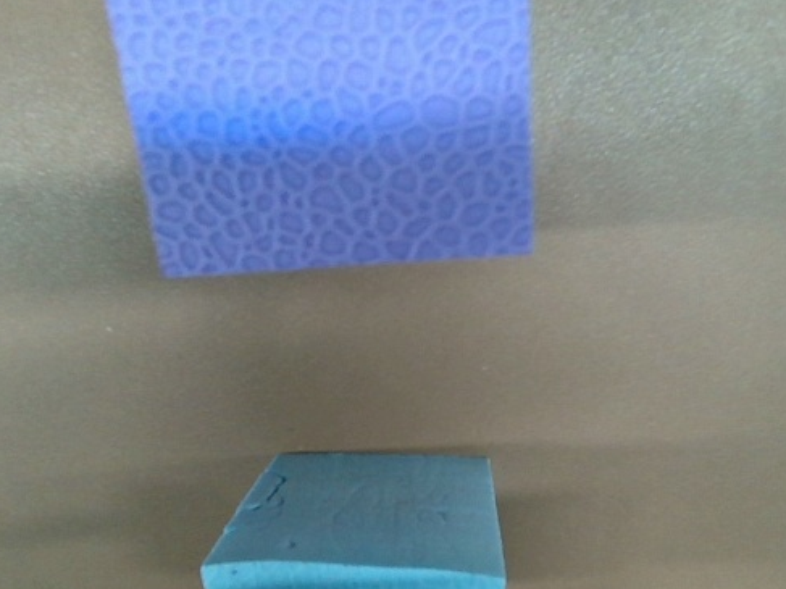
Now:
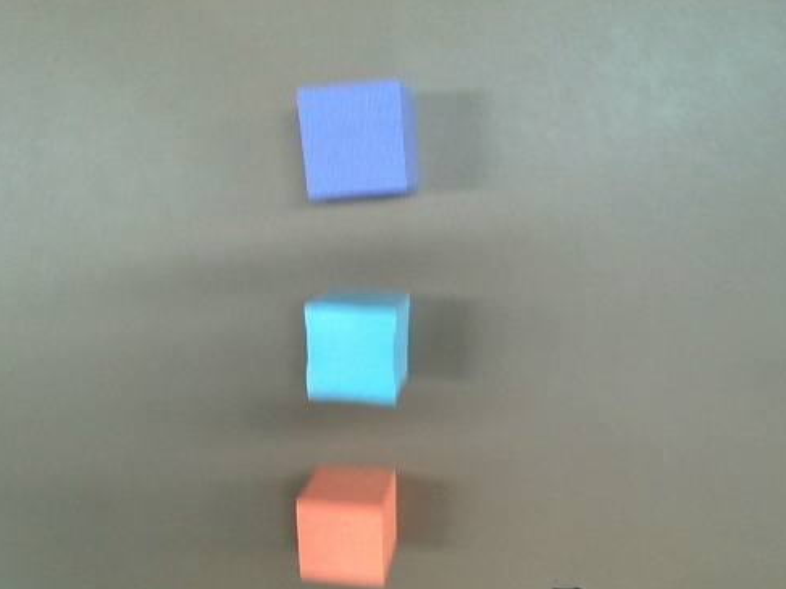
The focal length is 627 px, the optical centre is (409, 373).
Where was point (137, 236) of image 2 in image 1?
out of view
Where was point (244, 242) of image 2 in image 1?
[21, 377]
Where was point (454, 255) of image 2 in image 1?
[574, 409]
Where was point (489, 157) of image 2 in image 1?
[693, 151]
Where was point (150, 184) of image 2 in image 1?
out of view
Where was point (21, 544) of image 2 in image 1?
out of view
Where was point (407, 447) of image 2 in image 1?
out of view
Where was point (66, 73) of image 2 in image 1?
out of view
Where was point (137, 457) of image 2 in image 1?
out of view
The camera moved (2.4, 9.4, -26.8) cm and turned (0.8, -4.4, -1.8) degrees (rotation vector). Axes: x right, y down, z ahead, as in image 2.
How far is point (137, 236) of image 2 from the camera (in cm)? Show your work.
In image 1: out of view, so can't triangulate
Depth by eye ≈ 45.5 cm
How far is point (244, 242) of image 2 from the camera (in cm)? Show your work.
In image 1: (21, 377)
Lens distortion: small
Without the rotation = (21, 377) rotated by (-0.8, 4.4, 1.8) degrees = (85, 374)
Disparity in x = 85 − 244 = -159 px
Pixels from centre = 85 − 409 = -324 px
Depth = (focal length × move right − pixels from centre × move ahead) / disparity = (627 × 2.4 − (-324) × (-26.8)) / (-159) = (1504.8 − 8683.2) / (-159) = -7178.4 / (-159) = 45.1 cm
